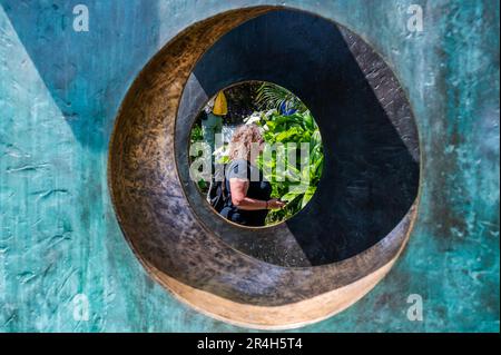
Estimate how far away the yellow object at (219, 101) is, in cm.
939.8
